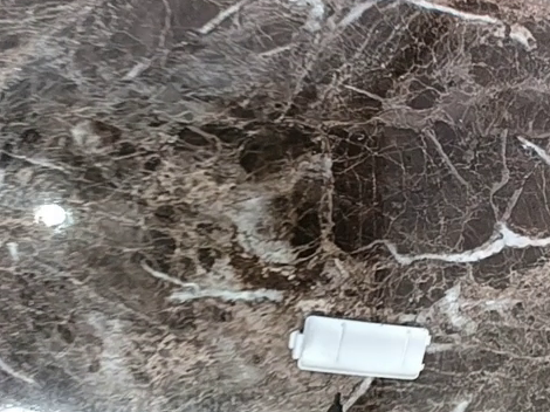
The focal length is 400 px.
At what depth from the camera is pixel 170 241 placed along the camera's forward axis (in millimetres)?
163

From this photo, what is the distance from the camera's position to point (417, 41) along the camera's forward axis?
0.544ft

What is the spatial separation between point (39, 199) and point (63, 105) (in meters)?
0.045

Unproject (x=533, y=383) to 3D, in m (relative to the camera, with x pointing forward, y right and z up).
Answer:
(0.163, 0.134, -0.088)

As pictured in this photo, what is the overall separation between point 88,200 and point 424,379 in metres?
0.172

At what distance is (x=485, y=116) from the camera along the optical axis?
0.543 ft

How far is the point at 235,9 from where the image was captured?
0.166 m

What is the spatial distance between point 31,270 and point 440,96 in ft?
0.672

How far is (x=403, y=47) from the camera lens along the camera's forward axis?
0.544 feet

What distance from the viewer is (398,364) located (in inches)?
6.36

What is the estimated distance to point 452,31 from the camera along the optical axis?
0.166 metres

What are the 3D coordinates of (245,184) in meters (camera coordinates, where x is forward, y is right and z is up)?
(0.164, -0.012, 0.009)

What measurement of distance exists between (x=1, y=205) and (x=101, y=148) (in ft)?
0.201

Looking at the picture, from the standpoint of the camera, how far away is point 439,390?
0.534 feet

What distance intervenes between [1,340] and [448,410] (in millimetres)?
225

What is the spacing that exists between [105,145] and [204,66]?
0.181 feet

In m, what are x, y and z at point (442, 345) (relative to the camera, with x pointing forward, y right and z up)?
(0.163, 0.077, -0.062)

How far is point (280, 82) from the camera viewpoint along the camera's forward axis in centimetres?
16.5
